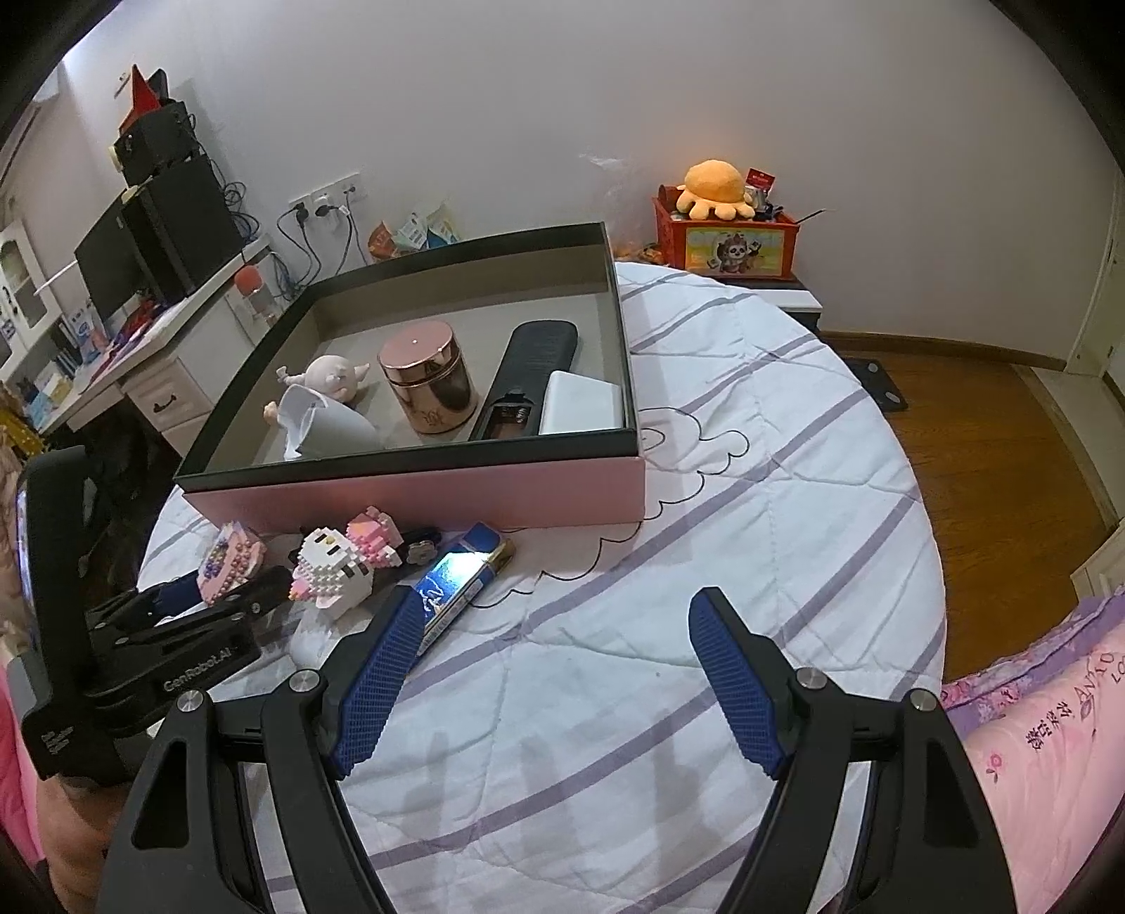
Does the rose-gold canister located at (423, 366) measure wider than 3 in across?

no

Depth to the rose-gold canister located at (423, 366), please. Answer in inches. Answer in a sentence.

Seen from the camera, the rose-gold canister located at (423, 366) lies at a depth of 8.0 in.

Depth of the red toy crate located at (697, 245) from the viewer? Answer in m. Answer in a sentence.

From where the picture was taken, the red toy crate located at (697, 245) is about 0.808 m away.

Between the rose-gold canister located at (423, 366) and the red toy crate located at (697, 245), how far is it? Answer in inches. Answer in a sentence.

The Euclidean distance from the red toy crate located at (697, 245) to the rose-gold canister located at (423, 366) measures 33.3 in.

